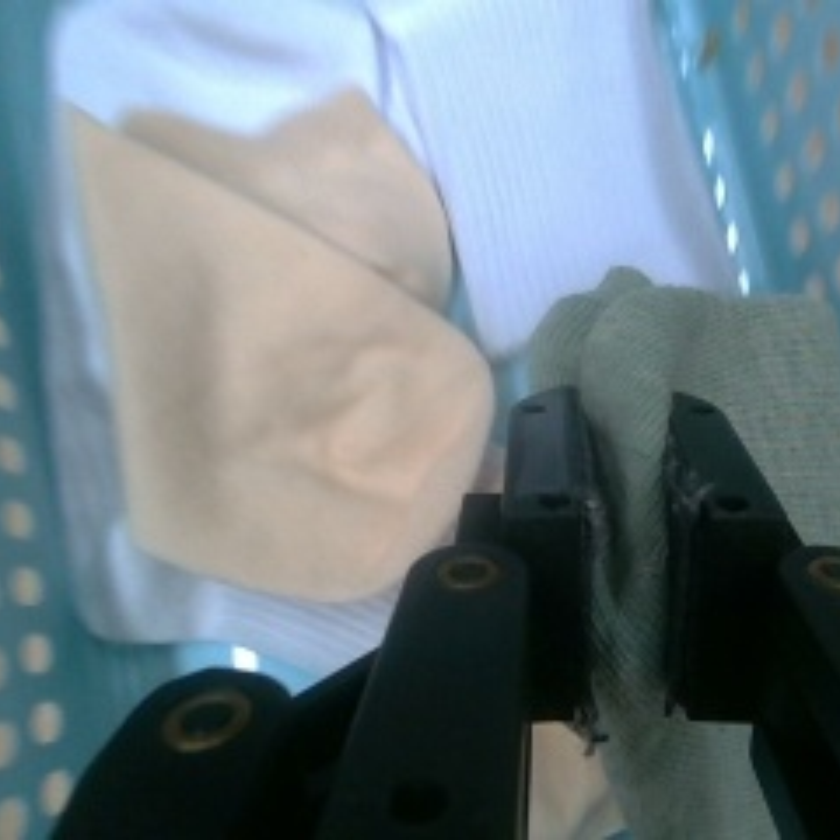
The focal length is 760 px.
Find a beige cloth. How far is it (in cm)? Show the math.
Location: (306, 393)
Edges: (265, 142), (332, 599)
Span in the image = sqrt((332 - 265)**2 + (599 - 142)**2) = 462 px
Actual span ~ 11.4 cm
Distance = focal length * actual span / span in the image = 760 * 11.4 / 462 = 18.8 cm
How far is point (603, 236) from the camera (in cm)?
19.9
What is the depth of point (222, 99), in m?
0.195
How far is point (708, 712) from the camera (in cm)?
7.9
